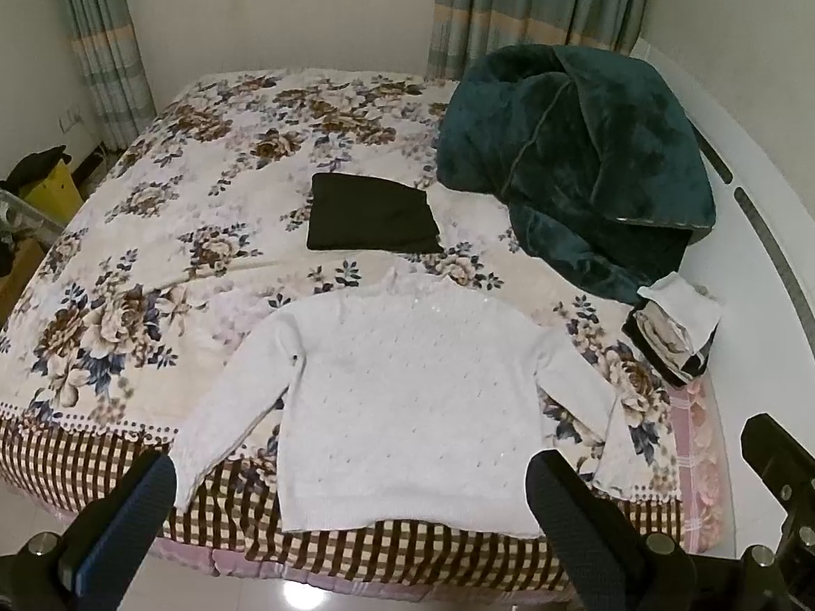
What's the distance between the green blanket @ (583,139) and the black cloth @ (354,211)?
Answer: 67.3 cm
Given the green blanket @ (583,139) and the white cloth @ (409,381), return the one farther from the camera.
Answer: the green blanket
Is the breadth of the black cloth @ (354,211) smaller than 50 cm?
Answer: yes
Please report the distance between the lens and the floral blanket @ (185,249).
Answer: 100.9 cm
Find the distance between the black cloth @ (354,211) and the camera.
Answer: 105.4 cm
